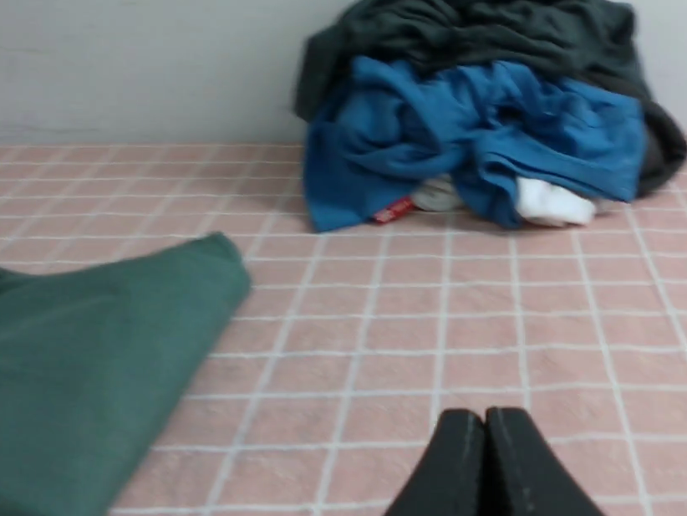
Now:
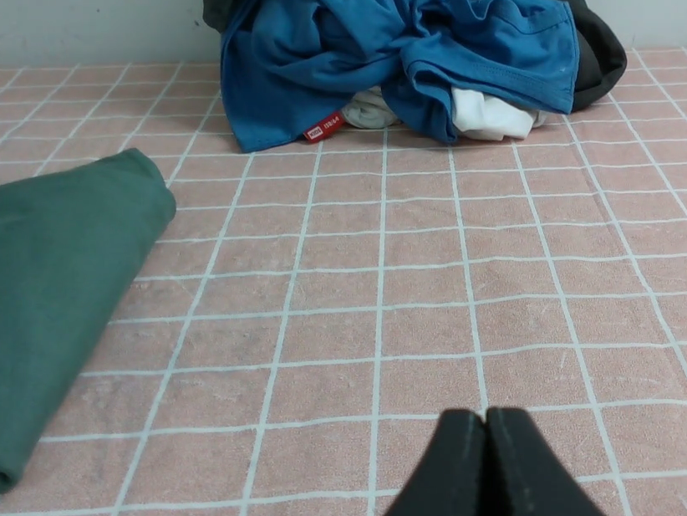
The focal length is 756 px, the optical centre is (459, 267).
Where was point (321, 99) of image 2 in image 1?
[393, 185]
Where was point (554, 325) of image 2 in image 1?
[607, 415]
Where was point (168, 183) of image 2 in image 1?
[245, 262]
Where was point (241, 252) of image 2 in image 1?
[308, 332]
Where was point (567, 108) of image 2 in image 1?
[628, 196]
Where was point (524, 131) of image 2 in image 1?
[585, 219]
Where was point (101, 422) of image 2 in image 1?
[168, 496]
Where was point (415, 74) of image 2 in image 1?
[484, 164]
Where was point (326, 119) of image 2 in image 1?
[396, 202]
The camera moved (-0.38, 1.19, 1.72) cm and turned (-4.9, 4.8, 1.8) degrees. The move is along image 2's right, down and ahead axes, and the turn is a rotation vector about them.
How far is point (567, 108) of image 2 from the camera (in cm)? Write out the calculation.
In image 1: (628, 196)
Lens distortion: small
Without the rotation = (628, 196) rotated by (4.9, -4.8, -1.8) degrees = (561, 127)
Shift in y = 127 - 108 = 19 px
Pixels from centre = 127 - 267 = -140 px
Depth = (focal length * move down - pixels from centre * move ahead) / shift = (756 * 1.19 - (-140) * 1.72) / 19 = (899.64 - (-240.8)) / 19 = 1140.44 / 19 = 60.0 cm
